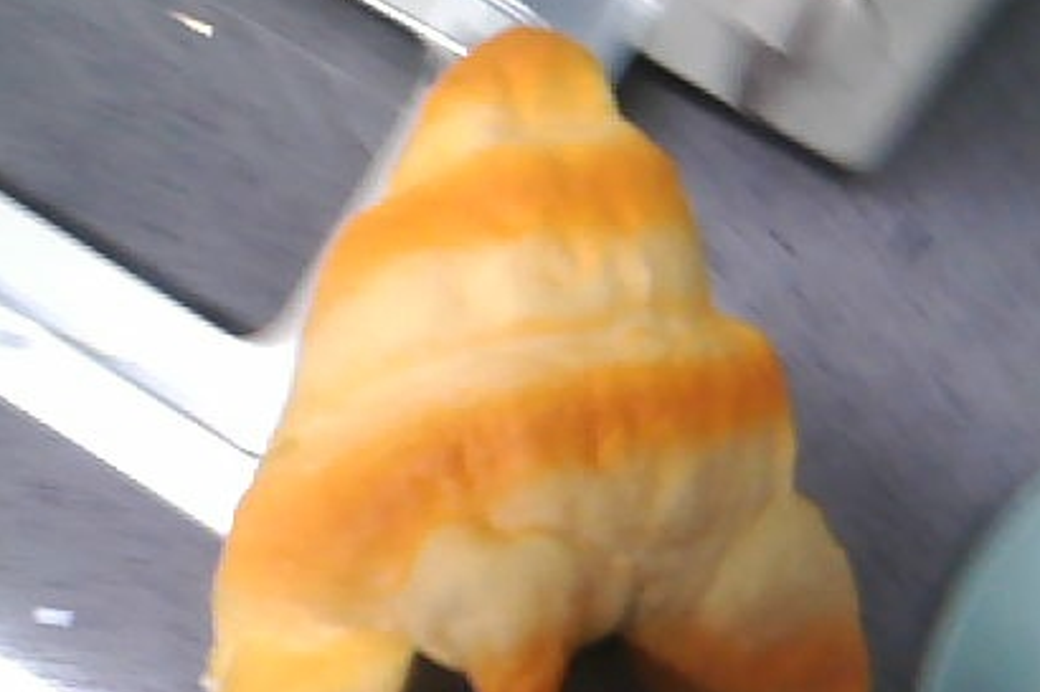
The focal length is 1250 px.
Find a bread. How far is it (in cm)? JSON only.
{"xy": [531, 460], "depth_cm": 11.8}
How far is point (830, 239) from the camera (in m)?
0.341
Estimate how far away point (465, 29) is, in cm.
31.3
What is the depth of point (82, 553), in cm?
31.6
